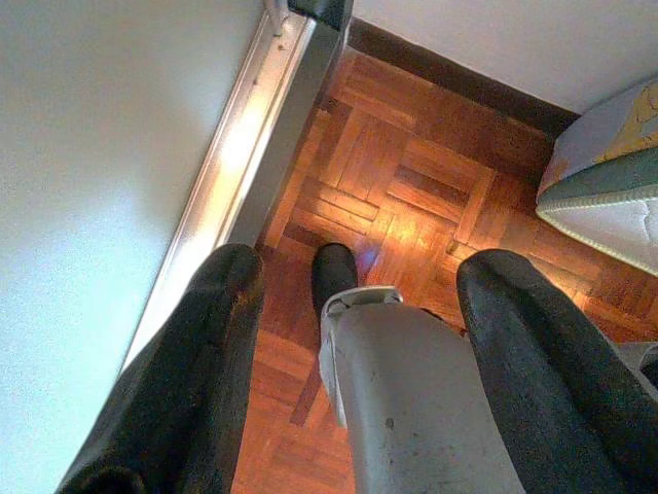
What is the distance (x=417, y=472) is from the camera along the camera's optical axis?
4.60 inches

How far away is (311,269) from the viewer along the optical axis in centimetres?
65.0

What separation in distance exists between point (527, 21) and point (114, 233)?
1.503 feet

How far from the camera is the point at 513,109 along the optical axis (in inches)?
24.80

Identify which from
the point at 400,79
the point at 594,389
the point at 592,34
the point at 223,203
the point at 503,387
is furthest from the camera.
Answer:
the point at 400,79

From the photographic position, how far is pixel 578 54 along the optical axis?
1.513 ft

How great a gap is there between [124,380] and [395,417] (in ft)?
0.320

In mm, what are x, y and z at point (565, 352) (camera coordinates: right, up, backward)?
(36, -17, -65)

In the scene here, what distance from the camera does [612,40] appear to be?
0.418 meters

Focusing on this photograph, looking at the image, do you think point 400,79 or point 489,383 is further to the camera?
point 400,79

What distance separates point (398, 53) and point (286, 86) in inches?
7.38

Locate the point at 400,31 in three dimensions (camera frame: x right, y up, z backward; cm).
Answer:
(9.3, 29.4, -57.2)

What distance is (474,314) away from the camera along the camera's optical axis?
0.316 feet

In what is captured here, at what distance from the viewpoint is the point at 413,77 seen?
64.0 cm

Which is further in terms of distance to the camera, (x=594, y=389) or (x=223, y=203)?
(x=223, y=203)

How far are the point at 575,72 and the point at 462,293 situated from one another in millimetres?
516

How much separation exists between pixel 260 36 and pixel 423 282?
0.412 meters

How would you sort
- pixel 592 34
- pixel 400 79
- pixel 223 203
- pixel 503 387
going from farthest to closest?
pixel 400 79 > pixel 223 203 > pixel 592 34 > pixel 503 387

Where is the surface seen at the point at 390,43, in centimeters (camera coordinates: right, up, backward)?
(8.4, 29.4, -60.7)

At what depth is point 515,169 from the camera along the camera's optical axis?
2.127ft

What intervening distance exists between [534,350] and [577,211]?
20.47 inches

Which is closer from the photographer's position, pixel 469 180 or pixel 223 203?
pixel 223 203

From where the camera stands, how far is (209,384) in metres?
0.062
